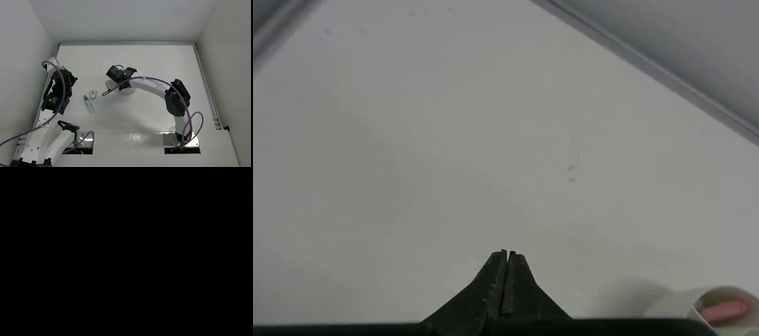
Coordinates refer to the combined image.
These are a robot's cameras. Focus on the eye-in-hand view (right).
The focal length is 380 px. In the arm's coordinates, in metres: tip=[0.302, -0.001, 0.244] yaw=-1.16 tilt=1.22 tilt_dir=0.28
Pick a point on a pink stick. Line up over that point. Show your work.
Pink stick: at (722, 313)
Going straight down, the gripper lands at: (432, 309)
Offset right in the picture ≈ 0.287 m
Offset up in the picture ≈ -0.004 m
Picture right, in the arm's axes = (cos(yaw), sin(yaw)) = (cos(-1.16), sin(-1.16)) = (0.399, -0.917)
Picture up, in the arm's axes = (-sin(yaw), cos(yaw)) = (0.917, 0.399)
Move = offset right * picture right + offset up * picture up = 0.287 * (0.399, -0.917) + (-0.004) * (0.917, 0.399) = (0.111, -0.265) m
New position = tip + move = (0.302, -0.001) + (0.111, -0.265) = (0.413, -0.266) m
Length of the move = sqrt(0.111^2 + (-0.265)^2) = 0.287 m
Already lined up (within 0.02 m)? 0.287 >= 0.02, so no
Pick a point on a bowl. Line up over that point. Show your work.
Bowl: at (692, 302)
Going straight down, the gripper lands at: (432, 309)
Offset right in the picture ≈ 0.232 m
Offset up in the picture ≈ 0.004 m
Picture right, in the arm's axes = (cos(yaw), sin(yaw)) = (cos(-1.16), sin(-1.16)) = (0.399, -0.917)
Picture up, in the arm's axes = (-sin(yaw), cos(yaw)) = (0.917, 0.399)
Move = offset right * picture right + offset up * picture up = 0.232 * (0.399, -0.917) + 0.004 * (0.917, 0.399) = (0.096, -0.211) m
New position = tip + move = (0.302, -0.001) + (0.096, -0.211) = (0.398, -0.212) m
Length of the move = sqrt(0.096^2 + (-0.211)^2) = 0.232 m
Already lined up (within 0.02 m)? 0.232 >= 0.02, so no
